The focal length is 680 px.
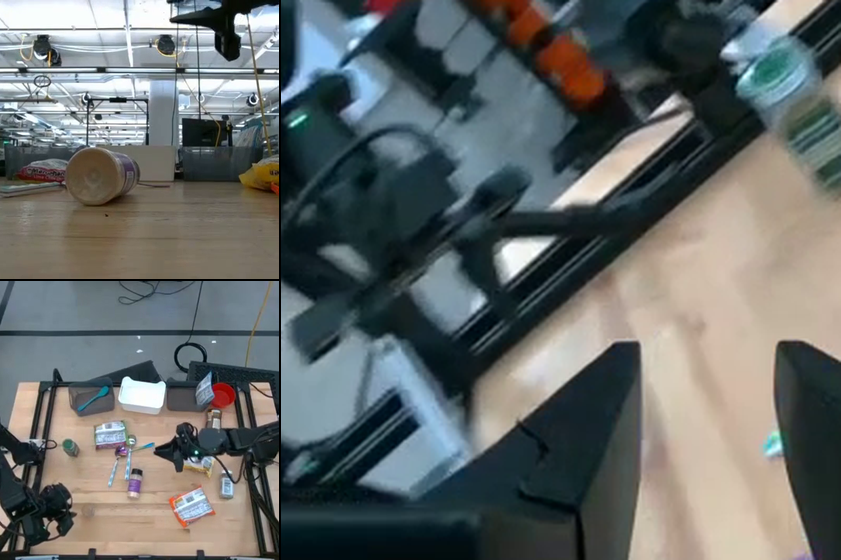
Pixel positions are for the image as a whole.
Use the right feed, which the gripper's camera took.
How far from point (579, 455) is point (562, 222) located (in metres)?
0.546

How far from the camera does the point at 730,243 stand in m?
0.525

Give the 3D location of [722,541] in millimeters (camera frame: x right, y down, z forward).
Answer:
(91, 146, 379)

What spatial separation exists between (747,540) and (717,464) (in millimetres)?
53

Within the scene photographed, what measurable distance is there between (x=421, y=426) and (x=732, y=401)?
385mm

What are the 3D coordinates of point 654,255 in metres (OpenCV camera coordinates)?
(0.083, -0.021, 0.590)

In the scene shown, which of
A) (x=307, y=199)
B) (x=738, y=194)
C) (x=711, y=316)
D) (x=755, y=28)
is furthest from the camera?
(x=755, y=28)

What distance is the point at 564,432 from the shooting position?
0.074 m

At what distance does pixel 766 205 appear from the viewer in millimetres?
517

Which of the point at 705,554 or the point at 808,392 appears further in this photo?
the point at 705,554

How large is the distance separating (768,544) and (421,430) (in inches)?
17.13

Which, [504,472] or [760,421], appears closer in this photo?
[504,472]

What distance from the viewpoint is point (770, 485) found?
37.7 centimetres

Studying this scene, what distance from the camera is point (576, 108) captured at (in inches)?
106.02

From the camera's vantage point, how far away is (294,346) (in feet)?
1.287

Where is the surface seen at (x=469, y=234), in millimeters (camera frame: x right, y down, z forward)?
(-57, -29, 447)

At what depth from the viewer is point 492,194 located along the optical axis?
460 mm

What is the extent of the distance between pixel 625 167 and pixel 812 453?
632 millimetres

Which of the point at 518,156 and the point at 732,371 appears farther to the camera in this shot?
the point at 518,156

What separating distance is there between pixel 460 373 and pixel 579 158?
220.9cm

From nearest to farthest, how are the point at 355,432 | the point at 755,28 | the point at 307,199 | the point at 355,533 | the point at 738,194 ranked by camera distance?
the point at 355,533 → the point at 307,199 → the point at 738,194 → the point at 755,28 → the point at 355,432

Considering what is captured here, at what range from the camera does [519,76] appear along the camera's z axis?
8.634ft

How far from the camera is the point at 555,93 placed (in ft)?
8.774
